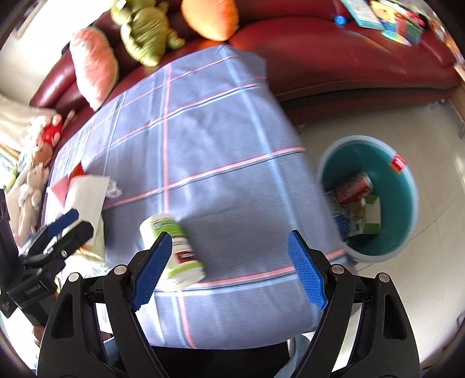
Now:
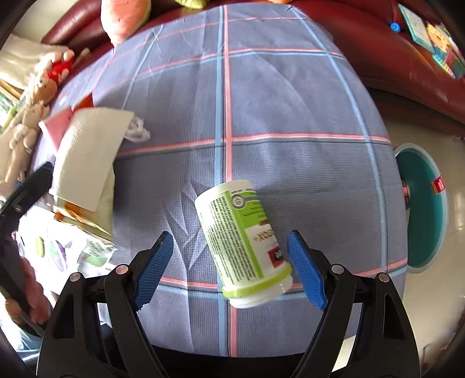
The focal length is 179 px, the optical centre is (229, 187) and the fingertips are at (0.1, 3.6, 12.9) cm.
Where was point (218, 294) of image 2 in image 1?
[172, 293]
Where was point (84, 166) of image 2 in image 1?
[83, 217]
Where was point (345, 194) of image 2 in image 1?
[249, 208]
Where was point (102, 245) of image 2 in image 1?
[100, 269]
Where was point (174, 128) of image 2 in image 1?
[135, 184]
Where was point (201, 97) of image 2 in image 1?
[149, 158]
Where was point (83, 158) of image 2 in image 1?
[81, 212]
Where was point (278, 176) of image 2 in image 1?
[195, 206]
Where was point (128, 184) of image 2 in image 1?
[112, 227]
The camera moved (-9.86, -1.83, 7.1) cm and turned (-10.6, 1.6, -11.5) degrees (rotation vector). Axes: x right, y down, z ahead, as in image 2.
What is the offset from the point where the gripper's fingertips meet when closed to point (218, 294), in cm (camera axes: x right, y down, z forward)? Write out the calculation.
In image 1: (172, 293)
Lens distortion: too large to triangulate
Depth ~ 15.0 cm
Right of the camera ~ -1.1 cm
Down from the camera ~ 10.3 cm
Offset = (right, down, depth) - fingertips = (-1.1, 10.3, 15.0) - (0.1, 3.6, 12.9) = (-1.2, 6.7, 2.1) cm
Is that point where the fingertips would close? no
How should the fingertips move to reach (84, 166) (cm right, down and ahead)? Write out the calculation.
In image 1: (83, 217)
Lens distortion: too large to triangulate
Depth ~ 16.0 cm
Right of the camera ~ -17.3 cm
Down from the camera ~ -2.5 cm
Offset = (right, down, depth) - fingertips = (-17.3, -2.5, 16.0) - (0.1, 3.6, 12.9) = (-17.4, -6.1, 3.1) cm
Is that point where the fingertips would close? no
